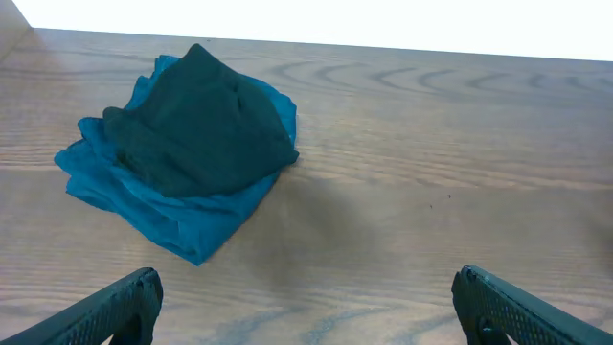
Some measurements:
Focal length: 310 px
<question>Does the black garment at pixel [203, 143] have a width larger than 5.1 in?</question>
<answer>Yep.</answer>
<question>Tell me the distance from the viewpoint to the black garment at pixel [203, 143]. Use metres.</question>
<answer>0.40 m.</answer>
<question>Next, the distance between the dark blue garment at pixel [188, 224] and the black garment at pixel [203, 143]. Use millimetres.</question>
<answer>104 mm.</answer>
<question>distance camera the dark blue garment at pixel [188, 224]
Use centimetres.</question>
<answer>36 cm.</answer>
